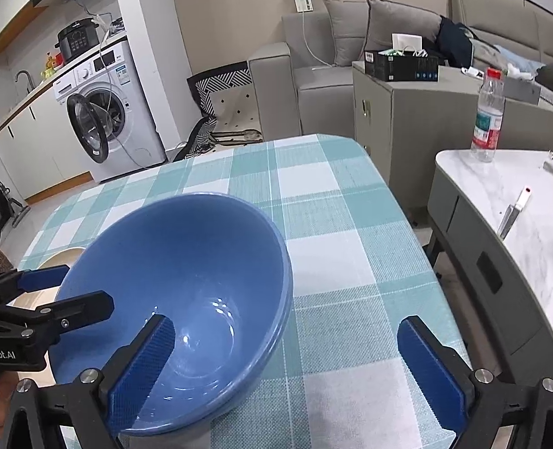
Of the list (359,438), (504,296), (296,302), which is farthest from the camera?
(504,296)

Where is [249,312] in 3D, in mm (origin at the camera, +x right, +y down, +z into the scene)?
(-19, 63, 186)

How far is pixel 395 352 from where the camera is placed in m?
0.178

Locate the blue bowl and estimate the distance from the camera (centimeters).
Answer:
[184, 272], 21.8 centimeters

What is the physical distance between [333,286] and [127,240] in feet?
0.599

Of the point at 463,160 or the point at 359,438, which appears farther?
the point at 463,160

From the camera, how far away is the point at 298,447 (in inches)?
5.47

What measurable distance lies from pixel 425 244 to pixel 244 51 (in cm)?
167.1

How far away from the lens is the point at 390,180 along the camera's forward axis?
2.314 feet

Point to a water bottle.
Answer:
(488, 113)

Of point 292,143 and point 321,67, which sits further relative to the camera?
point 321,67

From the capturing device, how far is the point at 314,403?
0.532 ft

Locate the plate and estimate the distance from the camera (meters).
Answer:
(62, 257), 0.285 meters

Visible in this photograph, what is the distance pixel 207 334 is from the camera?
0.198 m

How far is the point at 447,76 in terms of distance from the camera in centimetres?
64.5

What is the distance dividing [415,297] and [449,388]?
0.167 meters

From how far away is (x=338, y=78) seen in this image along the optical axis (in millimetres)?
1164

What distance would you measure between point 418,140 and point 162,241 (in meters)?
0.652

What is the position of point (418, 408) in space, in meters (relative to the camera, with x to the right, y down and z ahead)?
(0.101, 0.130, 0.140)

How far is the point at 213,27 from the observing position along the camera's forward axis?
1.472 m

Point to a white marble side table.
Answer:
[540, 220]
